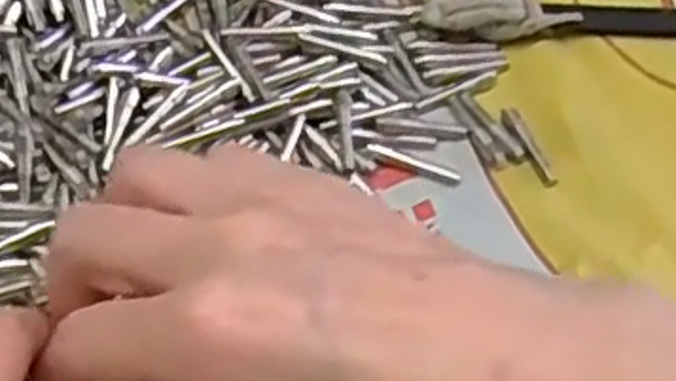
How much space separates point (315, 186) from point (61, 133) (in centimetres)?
10.2

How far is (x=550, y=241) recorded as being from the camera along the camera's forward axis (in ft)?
1.05

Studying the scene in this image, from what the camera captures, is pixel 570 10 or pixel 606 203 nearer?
pixel 606 203

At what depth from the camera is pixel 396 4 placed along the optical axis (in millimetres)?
363

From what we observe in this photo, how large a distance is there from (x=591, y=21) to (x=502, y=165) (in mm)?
70

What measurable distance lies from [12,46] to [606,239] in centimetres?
18.9

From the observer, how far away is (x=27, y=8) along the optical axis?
34.7cm

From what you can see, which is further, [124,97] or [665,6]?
[665,6]

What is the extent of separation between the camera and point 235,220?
236 mm

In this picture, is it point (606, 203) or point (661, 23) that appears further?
point (661, 23)

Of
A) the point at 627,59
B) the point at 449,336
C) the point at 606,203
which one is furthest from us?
the point at 627,59

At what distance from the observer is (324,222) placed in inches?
9.44

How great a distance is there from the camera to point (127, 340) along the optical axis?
0.23 meters

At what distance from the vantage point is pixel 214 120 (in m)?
0.33

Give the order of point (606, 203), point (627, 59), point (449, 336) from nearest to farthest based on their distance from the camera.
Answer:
point (449, 336), point (606, 203), point (627, 59)

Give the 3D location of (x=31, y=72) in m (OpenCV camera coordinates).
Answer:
(-0.095, -0.036, 0.333)

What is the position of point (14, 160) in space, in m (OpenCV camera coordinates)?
(-0.093, -0.009, 0.308)

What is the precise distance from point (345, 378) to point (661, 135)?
6.63 inches

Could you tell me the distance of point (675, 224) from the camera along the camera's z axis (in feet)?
1.06

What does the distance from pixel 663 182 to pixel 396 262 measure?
13.0 cm

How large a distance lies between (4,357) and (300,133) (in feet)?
0.43

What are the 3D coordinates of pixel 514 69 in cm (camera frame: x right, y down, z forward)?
(5.6, -3.9, 35.5)

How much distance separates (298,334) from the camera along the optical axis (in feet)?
0.71
